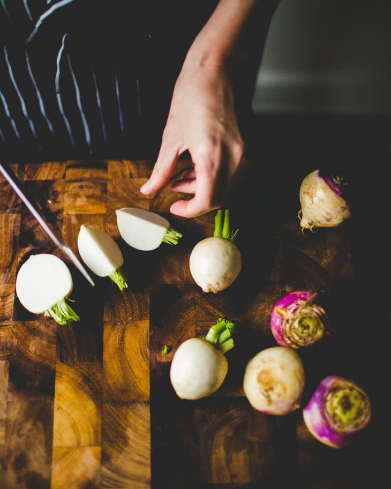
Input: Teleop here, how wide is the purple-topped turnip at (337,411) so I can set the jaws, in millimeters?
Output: ~60 millimeters
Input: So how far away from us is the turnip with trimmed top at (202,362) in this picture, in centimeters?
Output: ~52.0 centimeters
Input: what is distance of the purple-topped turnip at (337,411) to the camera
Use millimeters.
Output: ~503 millimeters
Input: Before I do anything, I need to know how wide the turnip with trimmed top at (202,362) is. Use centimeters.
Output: ~5.0 centimeters
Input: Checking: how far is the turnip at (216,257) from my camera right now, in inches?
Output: ~21.5 inches
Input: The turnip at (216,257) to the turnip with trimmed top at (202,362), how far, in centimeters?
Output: ~9.9 centimeters
